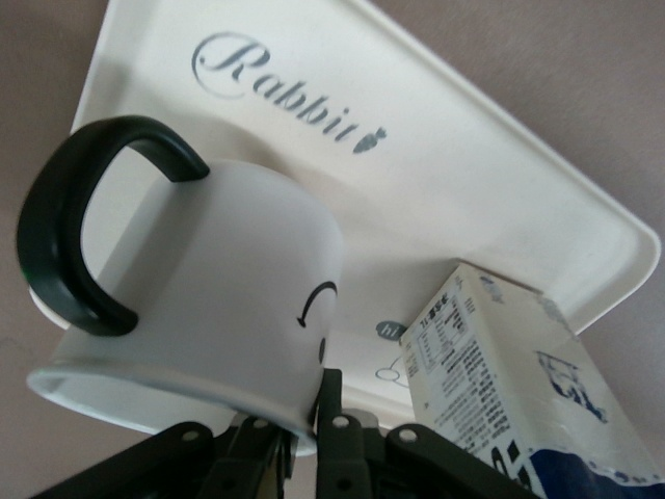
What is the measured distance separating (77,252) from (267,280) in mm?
52

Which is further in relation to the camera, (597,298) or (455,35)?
(597,298)

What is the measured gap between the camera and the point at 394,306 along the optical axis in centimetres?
24.6

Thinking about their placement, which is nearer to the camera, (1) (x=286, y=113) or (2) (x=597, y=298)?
(1) (x=286, y=113)

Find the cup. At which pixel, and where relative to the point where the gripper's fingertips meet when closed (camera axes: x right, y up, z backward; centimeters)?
[188,301], offset (-3.0, 4.9, 5.5)

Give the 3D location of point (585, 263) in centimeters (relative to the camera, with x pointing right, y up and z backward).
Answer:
(14.8, -0.6, -23.7)

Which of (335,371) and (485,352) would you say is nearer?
(335,371)

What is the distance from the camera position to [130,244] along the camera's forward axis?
12.3 centimetres

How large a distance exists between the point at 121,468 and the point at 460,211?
178mm

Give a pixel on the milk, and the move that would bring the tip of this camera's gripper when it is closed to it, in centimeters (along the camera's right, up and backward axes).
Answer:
[520,395], offset (8.6, 0.4, 0.0)

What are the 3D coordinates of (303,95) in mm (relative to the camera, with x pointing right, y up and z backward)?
(-13, 67, -169)

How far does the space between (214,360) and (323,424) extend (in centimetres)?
3.9

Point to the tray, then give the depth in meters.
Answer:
[436, 167], 0.193 meters

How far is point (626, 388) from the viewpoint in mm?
321

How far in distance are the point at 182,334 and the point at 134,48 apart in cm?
11.7

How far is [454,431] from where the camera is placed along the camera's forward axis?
0.18 m

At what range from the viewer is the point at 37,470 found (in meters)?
0.32

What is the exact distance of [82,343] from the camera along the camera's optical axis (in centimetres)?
10.1

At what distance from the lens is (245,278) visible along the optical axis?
0.12m

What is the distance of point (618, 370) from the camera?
1.005ft
